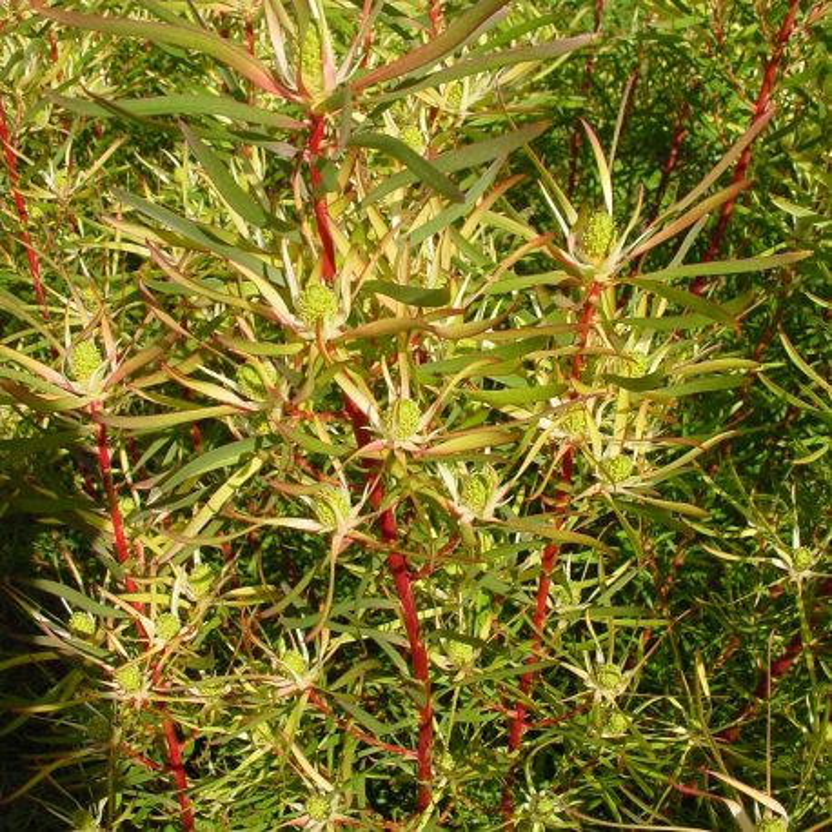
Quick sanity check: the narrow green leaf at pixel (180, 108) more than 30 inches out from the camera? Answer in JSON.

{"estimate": false}

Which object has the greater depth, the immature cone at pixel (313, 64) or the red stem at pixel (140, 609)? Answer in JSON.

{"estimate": "red stem"}

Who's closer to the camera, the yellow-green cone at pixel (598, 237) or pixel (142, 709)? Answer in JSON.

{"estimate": "yellow-green cone at pixel (598, 237)"}

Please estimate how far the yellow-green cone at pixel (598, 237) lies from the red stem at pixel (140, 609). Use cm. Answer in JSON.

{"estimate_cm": 21.8}

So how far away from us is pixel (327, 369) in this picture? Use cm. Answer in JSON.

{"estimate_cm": 41.4}

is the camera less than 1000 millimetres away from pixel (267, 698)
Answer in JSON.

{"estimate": true}

